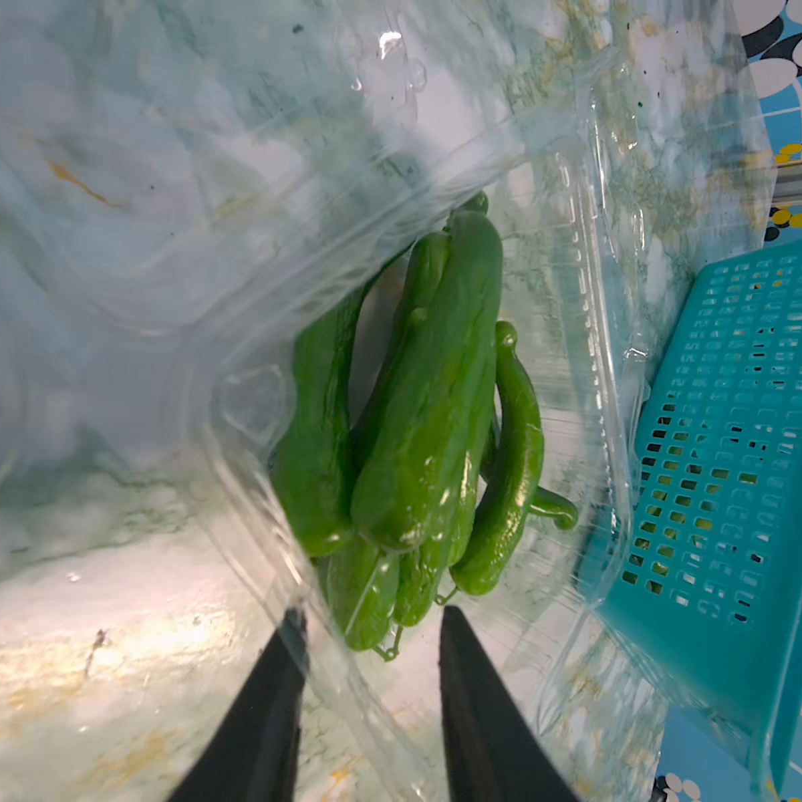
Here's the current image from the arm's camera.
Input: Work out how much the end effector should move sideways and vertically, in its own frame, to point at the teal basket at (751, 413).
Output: 23.4 centimeters to the right; 5.3 centimeters down
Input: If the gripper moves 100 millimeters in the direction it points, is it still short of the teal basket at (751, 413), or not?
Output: Yes
